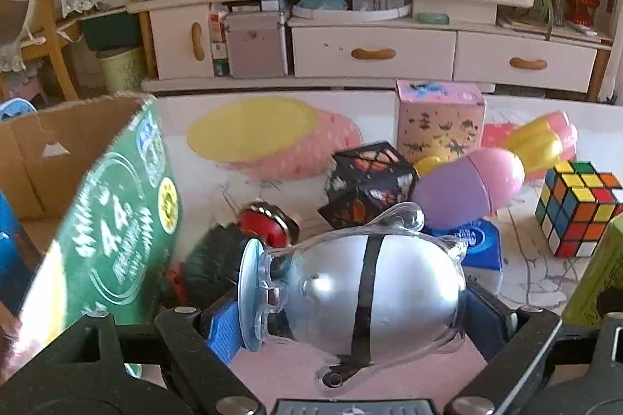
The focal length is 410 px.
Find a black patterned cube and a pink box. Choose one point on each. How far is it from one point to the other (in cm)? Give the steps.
Black patterned cube: at (368, 184), depth ≈ 23.2 cm
Pink box: at (440, 118), depth ≈ 30.2 cm
Gap across the image ≈ 7.7 cm
Depth gap = 30.2 − 23.2 = 7.0 cm
Total distance = √(gap across the image² + depth gap²) = √(7.7² + 7.0²) = 10.4 cm
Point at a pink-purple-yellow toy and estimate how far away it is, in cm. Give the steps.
Location: (488, 172)
Opposite edges: (456, 159), (481, 219)
Size in the image = √((481 − 456)² + (219 − 159)²) = 65 px
Physical size ≈ 3.7 cm
Depth = focal length × physical size / size in the image = 410 × 3.7 / 65 = 23.3 cm
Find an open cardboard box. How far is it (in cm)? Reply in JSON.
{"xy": [27, 167], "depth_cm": 25.4}
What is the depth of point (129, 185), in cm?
19.7
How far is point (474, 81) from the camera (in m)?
1.300
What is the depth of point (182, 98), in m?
0.478
